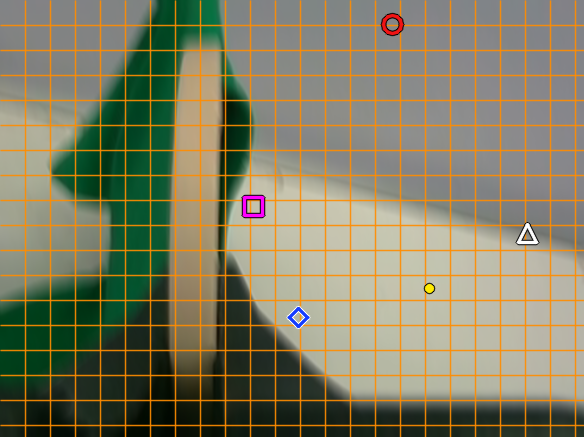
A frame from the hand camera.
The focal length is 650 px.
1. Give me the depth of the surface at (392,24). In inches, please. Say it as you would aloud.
twenty-three inches
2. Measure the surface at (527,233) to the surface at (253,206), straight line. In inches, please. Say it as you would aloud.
fourteen inches
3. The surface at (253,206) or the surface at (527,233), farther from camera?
the surface at (527,233)
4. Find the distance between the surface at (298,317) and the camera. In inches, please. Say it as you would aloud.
twenty-five inches
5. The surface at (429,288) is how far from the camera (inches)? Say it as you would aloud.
twenty-eight inches
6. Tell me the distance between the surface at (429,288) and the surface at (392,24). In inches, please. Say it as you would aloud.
eleven inches
